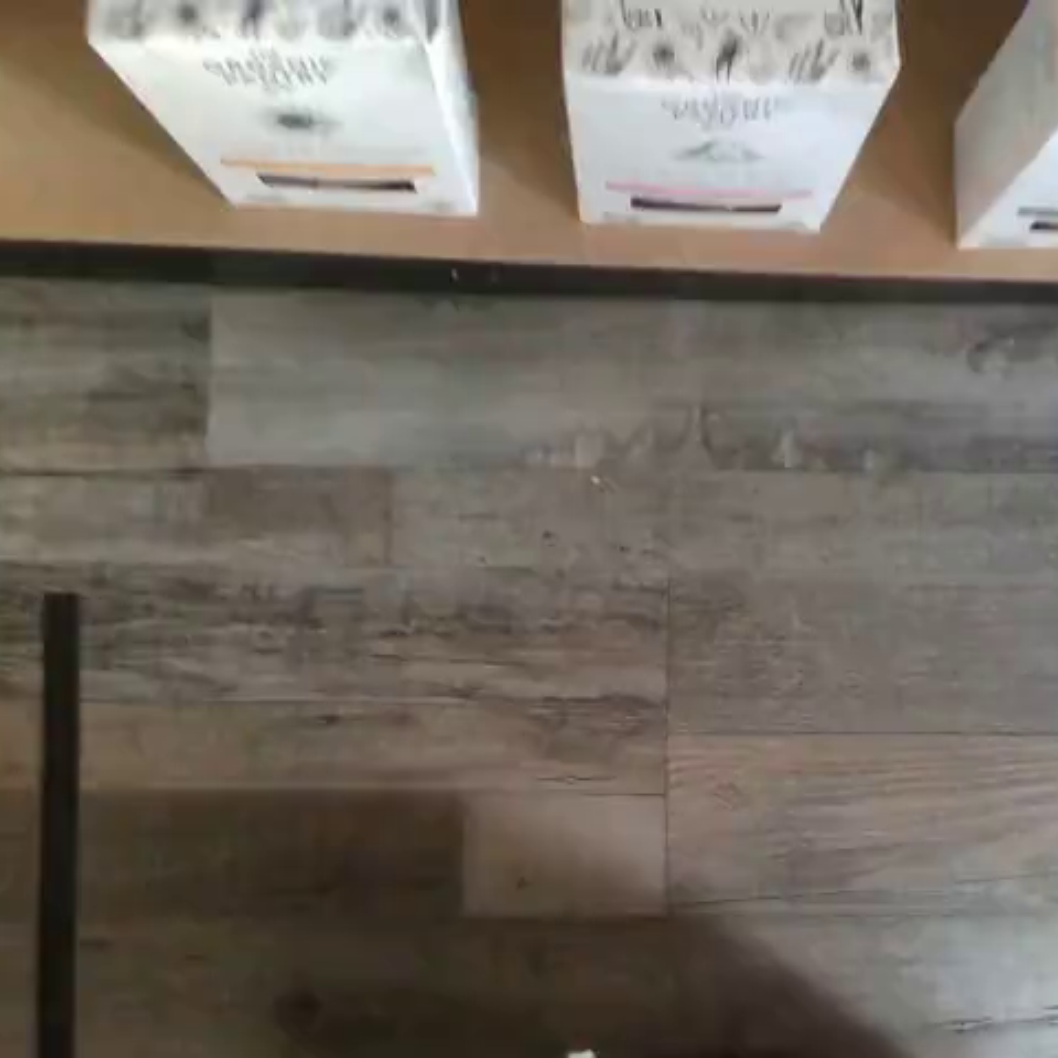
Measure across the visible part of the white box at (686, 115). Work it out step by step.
Real size ~ 11.8 cm
Edges: (569, 115), (876, 115)
Size in the image = 876 - 569 = 307 px
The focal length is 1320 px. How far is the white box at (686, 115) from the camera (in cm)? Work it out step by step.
Distance = focal length * real size / size in the image = 1320 * 11.8 / 307 = 50.7 cm
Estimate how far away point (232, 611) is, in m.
0.705
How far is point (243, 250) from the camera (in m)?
0.658
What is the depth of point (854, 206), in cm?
66.6
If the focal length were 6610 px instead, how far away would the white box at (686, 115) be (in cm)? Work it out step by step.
Distance = focal length * real size / size in the image = 6610 * 11.8 / 307 = 254.1 cm
